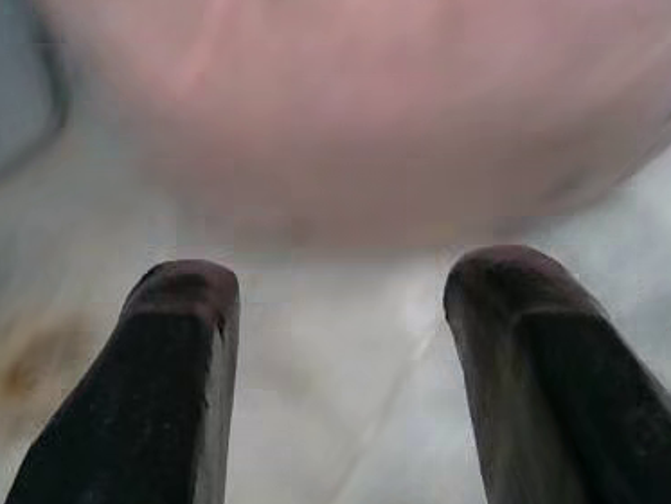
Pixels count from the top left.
Estimate depth: pixel <562, 47>. No need to be exact.
Answer: It's 0.38 m away.
Is pixel <47, 263> nearer to the camera than the pink pillow at <420, 63>, or the other way round?
Answer: It looks like the pink pillow at <420, 63> is nearer.
How far away from the viewer does pixel <355, 335> sit? No need to be exact.
Answer: Maybe 0.66 m.
